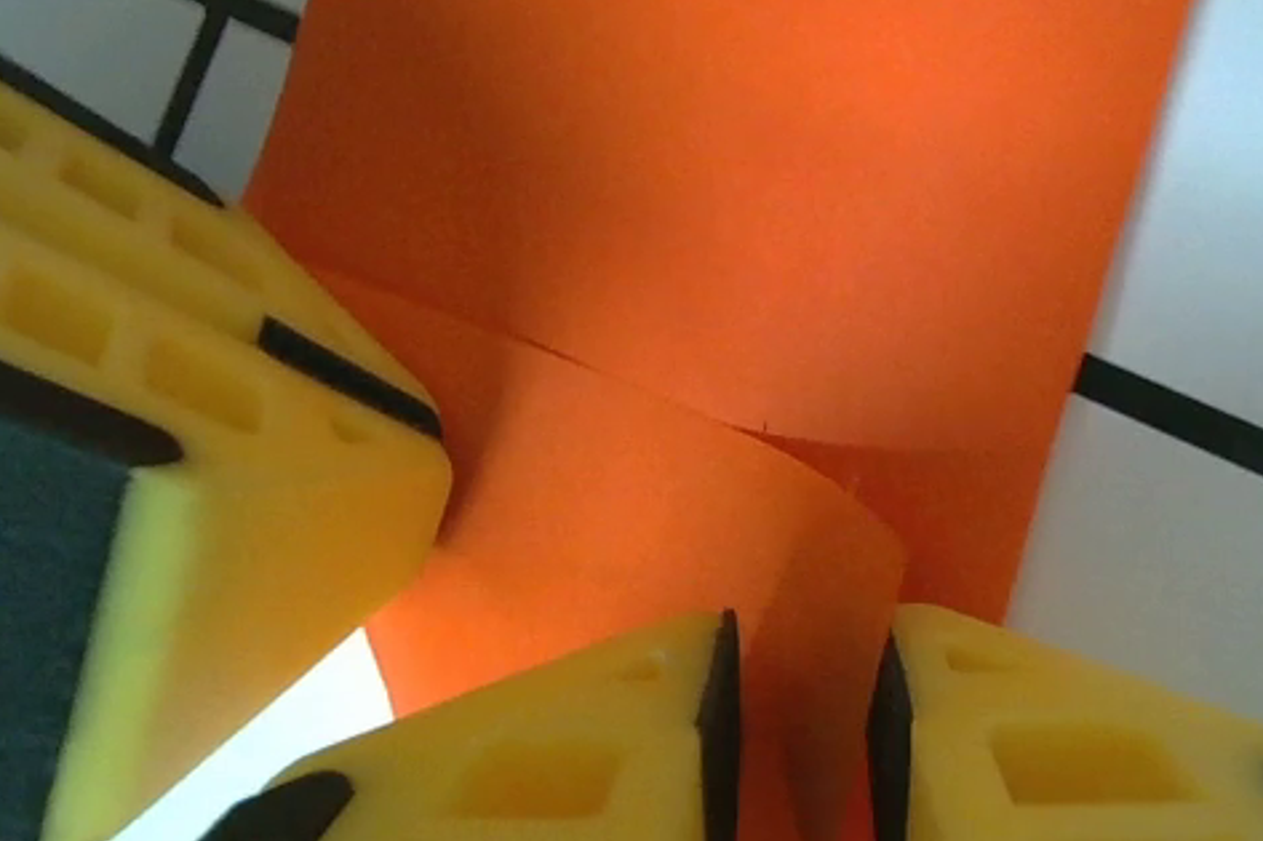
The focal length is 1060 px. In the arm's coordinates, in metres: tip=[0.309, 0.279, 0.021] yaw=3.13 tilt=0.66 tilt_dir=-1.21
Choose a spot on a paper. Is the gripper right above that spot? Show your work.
Paper: at (783, 25)
Where the gripper would land: (817, 654)
Error right in the picture ≈ -0.003 m
Error up in the picture ≈ 0.061 m
Picture right, in the arm's axes = (cos(yaw), sin(yaw)) = (cos(3.13), sin(3.13)) = (-1.000, 0.012)
Picture up, in the arm's axes = (-sin(yaw), cos(yaw)) = (-0.012, -1.000)
Move = error right × picture right + error up × picture up = -0.003 × (-1.000, 0.012) + 0.061 × (-0.012, -1.000) = (0.002, -0.061) m
New position = tip + move = (0.309, 0.279) + (0.002, -0.061) = (0.311, 0.218) m
Length of the move = √(0.002² + (-0.061)²) = 0.061 m
Lined up (within 0.02 m)? 0.061 ≥ 0.02, so no
